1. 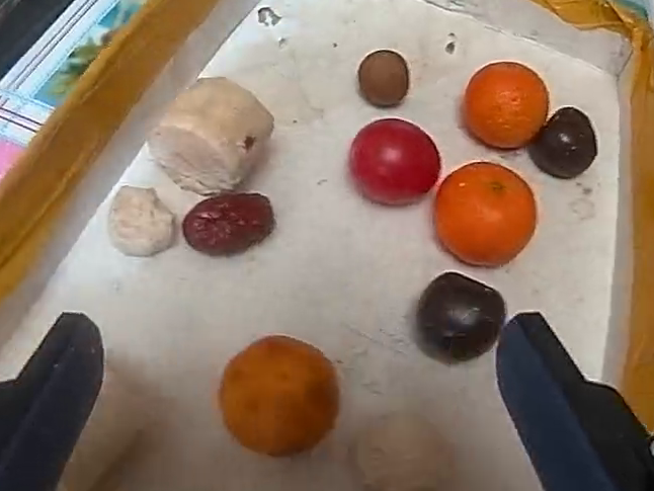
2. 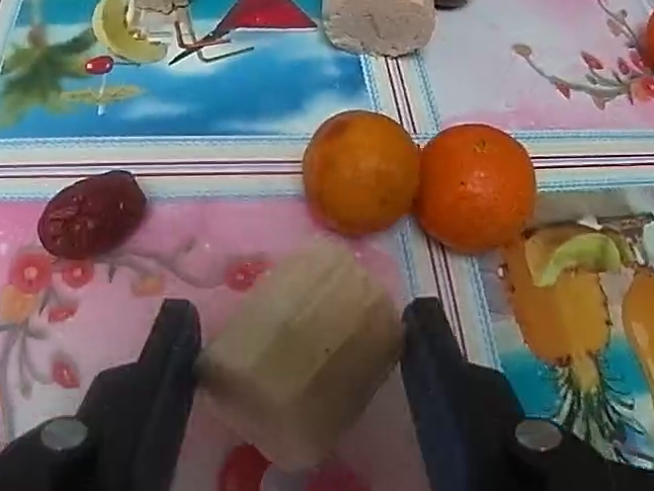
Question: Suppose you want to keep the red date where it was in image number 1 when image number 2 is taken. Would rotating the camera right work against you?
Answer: Yes.

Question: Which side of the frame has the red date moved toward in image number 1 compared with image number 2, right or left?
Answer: Right.

